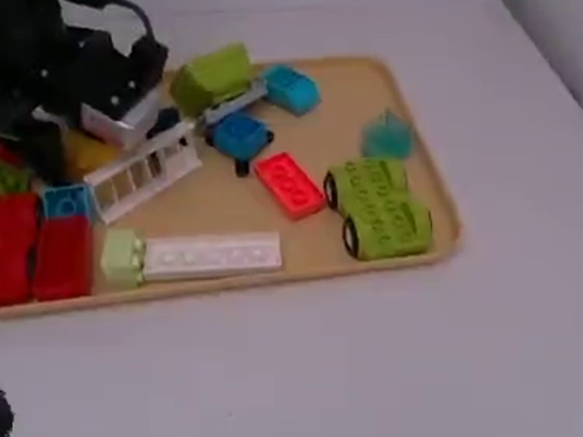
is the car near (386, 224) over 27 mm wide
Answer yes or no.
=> Yes
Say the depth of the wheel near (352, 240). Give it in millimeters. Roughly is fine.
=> ~441 mm
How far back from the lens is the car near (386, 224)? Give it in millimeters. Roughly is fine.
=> ~445 mm
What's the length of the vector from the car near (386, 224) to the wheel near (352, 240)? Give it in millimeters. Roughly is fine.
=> ~28 mm
